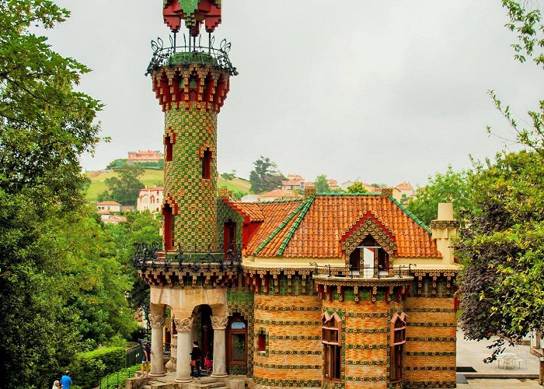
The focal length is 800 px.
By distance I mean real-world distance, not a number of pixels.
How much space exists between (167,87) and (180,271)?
715cm

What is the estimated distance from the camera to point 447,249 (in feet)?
94.4

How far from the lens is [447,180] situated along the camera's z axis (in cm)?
6184

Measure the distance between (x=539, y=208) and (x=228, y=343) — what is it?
1313cm

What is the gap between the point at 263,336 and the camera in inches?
1150

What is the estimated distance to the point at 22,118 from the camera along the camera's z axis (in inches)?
739

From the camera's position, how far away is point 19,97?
18.0m

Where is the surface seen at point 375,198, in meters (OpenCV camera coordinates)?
(4.04, 0.17, 31.06)

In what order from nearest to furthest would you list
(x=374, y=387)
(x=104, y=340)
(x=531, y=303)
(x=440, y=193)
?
(x=531, y=303), (x=374, y=387), (x=104, y=340), (x=440, y=193)

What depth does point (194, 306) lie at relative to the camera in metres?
29.4

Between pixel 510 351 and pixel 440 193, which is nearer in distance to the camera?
pixel 510 351

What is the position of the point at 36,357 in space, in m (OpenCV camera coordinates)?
(-7.95, 5.50, 26.95)

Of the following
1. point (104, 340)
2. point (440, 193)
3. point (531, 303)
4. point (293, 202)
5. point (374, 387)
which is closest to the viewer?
point (531, 303)

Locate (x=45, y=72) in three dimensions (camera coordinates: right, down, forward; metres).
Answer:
(-4.99, -2.68, 17.56)

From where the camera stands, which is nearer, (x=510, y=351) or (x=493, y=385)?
(x=493, y=385)

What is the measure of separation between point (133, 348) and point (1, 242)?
23012 mm

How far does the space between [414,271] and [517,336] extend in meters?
4.72

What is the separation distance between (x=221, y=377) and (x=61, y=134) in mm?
14619

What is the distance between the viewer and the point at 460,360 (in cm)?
4203

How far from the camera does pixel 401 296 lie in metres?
27.7

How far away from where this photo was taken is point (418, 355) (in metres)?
29.0

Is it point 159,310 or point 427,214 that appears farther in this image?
point 427,214

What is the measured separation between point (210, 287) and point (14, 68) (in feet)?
47.2
